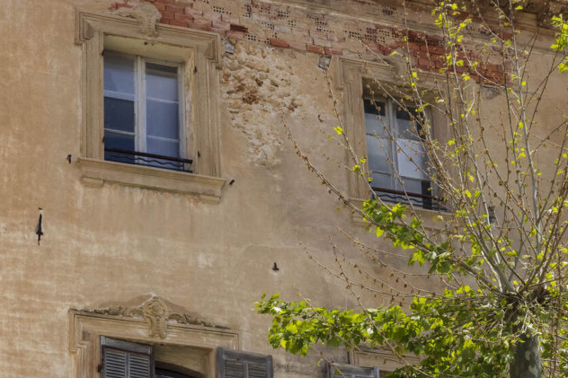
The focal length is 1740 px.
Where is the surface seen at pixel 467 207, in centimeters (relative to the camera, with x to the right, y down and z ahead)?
(119, 12, 1129)

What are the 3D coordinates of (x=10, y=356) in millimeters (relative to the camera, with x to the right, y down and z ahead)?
(-1945, 1189, 12453)

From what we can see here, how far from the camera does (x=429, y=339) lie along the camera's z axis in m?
10.9

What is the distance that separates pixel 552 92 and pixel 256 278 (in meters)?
3.71

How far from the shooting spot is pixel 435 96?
1510 centimetres

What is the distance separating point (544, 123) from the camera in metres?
15.4

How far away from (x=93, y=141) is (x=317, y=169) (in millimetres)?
1883

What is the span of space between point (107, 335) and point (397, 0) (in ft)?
14.6

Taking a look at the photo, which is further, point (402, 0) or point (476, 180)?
point (402, 0)

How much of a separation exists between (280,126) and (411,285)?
1.70 meters

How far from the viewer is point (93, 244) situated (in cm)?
1319

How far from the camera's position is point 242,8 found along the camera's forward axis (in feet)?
48.6

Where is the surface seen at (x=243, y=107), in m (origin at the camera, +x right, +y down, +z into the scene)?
(-0.33, -0.67, 14.34)

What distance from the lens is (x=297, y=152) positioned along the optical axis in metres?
14.3

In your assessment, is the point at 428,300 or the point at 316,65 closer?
the point at 428,300

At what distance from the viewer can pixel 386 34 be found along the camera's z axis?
50.1ft

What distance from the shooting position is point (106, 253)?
13.2m

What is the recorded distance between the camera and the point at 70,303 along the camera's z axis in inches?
506

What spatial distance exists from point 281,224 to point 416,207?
1.27 m

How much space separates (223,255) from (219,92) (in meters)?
1.49
